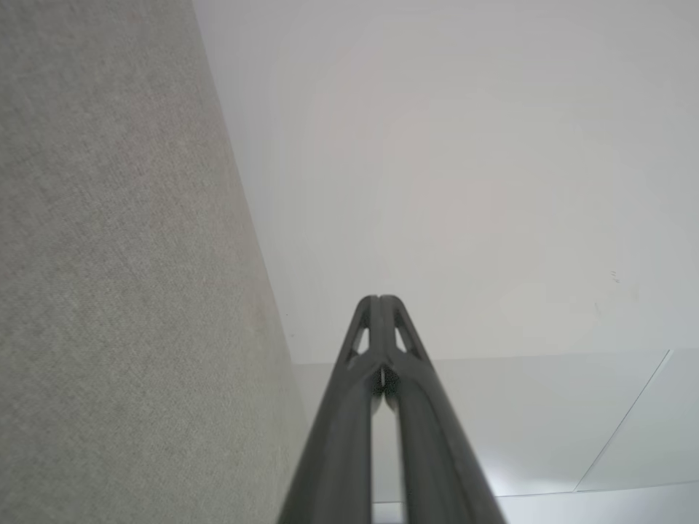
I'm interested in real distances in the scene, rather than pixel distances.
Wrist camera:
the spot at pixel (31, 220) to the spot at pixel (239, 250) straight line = 214 mm
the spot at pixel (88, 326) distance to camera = 180 mm
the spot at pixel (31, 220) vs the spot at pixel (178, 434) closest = The spot at pixel (31, 220)
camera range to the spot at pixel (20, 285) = 148 mm
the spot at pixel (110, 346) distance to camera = 193 mm
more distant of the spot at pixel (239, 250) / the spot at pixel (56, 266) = The spot at pixel (239, 250)
